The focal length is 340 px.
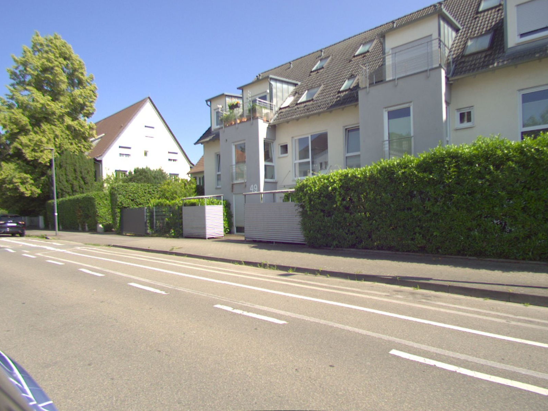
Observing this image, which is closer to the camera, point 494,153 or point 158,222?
point 494,153

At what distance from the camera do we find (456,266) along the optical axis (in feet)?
26.5

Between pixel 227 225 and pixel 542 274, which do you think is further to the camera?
pixel 227 225

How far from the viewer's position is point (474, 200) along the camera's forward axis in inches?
319

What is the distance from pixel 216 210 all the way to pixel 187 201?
11.8ft

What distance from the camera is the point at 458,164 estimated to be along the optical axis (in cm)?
835

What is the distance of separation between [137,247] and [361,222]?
431 inches

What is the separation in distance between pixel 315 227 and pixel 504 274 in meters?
5.56

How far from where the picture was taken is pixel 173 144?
46.0 m

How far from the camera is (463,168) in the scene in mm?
9065

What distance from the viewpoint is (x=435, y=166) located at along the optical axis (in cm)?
866

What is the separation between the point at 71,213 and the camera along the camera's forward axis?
91.7 ft

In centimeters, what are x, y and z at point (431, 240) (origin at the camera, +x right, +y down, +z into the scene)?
(473, 101, 1005)

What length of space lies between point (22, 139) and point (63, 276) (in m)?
31.2

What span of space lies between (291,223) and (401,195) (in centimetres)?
451

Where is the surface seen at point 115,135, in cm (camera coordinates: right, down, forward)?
(-1934, -834, 4264)

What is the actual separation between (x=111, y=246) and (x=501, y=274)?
17.1 m

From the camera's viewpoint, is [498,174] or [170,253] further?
[170,253]

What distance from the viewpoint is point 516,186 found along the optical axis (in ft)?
25.3

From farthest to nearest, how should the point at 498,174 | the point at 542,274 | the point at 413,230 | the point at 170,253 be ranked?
the point at 170,253 → the point at 413,230 → the point at 498,174 → the point at 542,274

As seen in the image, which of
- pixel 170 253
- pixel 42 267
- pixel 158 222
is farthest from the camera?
pixel 158 222

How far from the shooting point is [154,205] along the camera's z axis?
20377 millimetres

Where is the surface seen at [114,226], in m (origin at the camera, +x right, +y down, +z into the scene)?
(-10.51, 1.38, 23.01)
